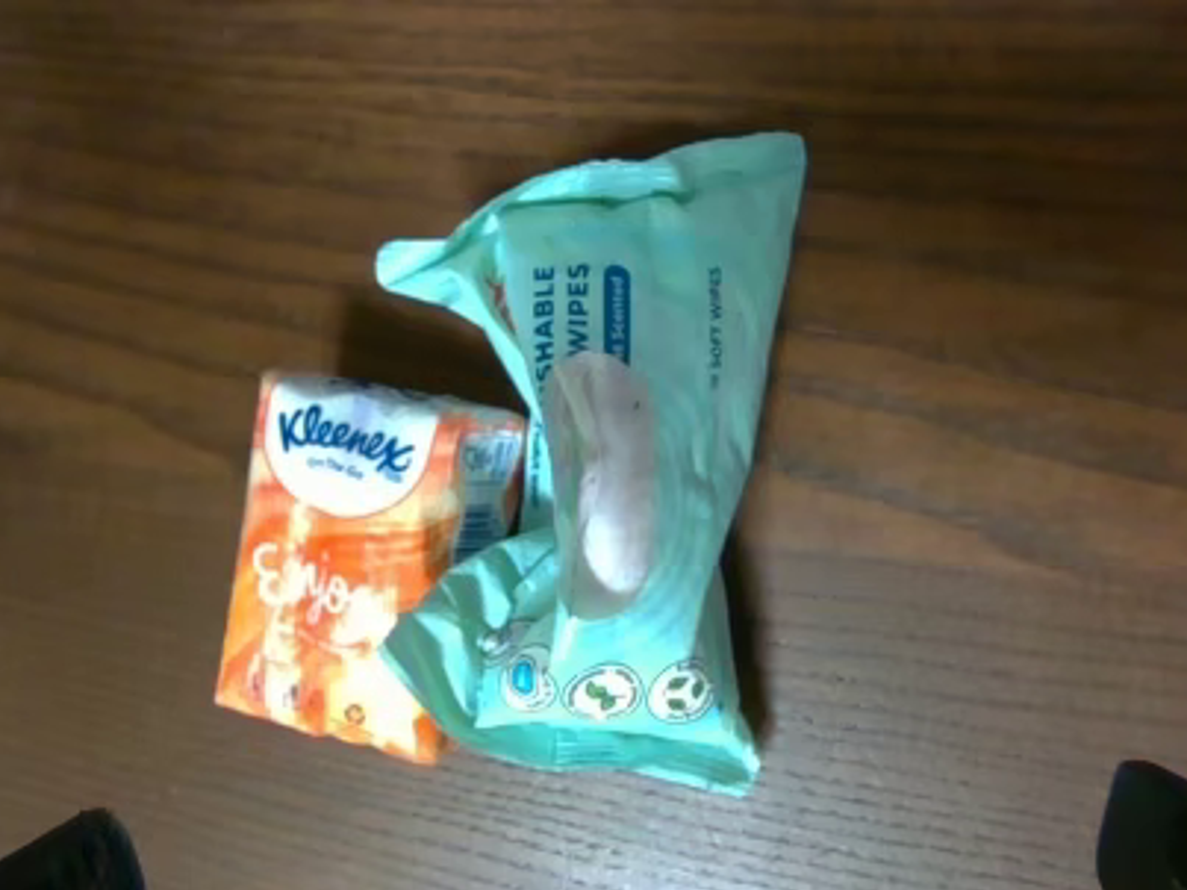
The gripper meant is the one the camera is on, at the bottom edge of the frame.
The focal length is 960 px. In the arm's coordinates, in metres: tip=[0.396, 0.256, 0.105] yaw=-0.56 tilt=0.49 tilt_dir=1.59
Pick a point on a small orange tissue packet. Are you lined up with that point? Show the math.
Small orange tissue packet: at (387, 467)
Going straight down, the gripper lands at: (720, 704)
Gap right in the image: about -0.063 m
Gap up in the image: about 0.044 m
Image right, in the arm's axes = (cos(yaw), sin(yaw)) = (cos(-0.56), sin(-0.56)) = (0.847, -0.531)
Image up, in the arm's axes = (-sin(yaw), cos(yaw)) = (0.531, 0.847)
Move = gap right * image right + gap up * image up = -0.063 * (0.847, -0.531) + 0.044 * (0.531, 0.847) = (-0.030, 0.071) m
Target = tip + move = (0.396, 0.256) + (-0.030, 0.071) = (0.366, 0.327) m
Length of the move = sqrt((-0.030)^2 + 0.071^2) = 0.077 m
Lined up (within 0.02 m)? 0.077 >= 0.02, so no
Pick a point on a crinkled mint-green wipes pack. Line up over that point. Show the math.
Crinkled mint-green wipes pack: at (558, 652)
Going straight down, the gripper lands at: (720, 704)
Gap right in the image: about -0.024 m
Gap up in the image: about 0.012 m
Image right, in the arm's axes = (cos(yaw), sin(yaw)) = (cos(-0.56), sin(-0.56)) = (0.847, -0.531)
Image up, in the arm's axes = (-sin(yaw), cos(yaw)) = (0.531, 0.847)
Move = gap right * image right + gap up * image up = -0.024 * (0.847, -0.531) + 0.012 * (0.531, 0.847) = (-0.014, 0.023) m
Target = tip + move = (0.396, 0.256) + (-0.014, 0.023) = (0.382, 0.279) m
Length of the move = sqrt((-0.014)^2 + 0.023^2) = 0.027 m
Lined up before the move (within 0.02 m)? 0.027 >= 0.02, so no
